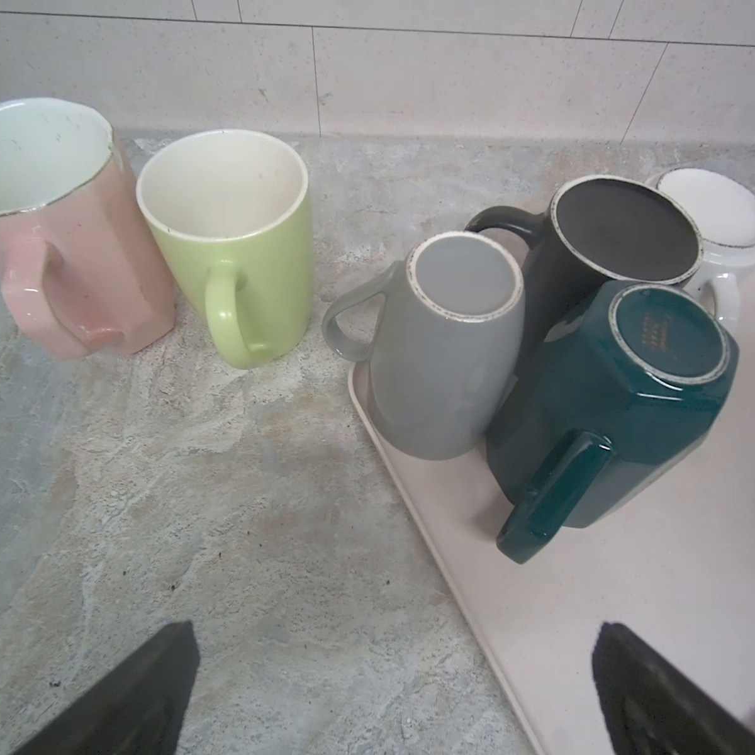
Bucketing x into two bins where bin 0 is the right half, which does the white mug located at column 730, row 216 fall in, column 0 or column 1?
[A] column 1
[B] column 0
B

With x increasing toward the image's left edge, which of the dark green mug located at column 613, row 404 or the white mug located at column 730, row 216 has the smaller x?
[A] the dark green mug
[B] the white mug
B

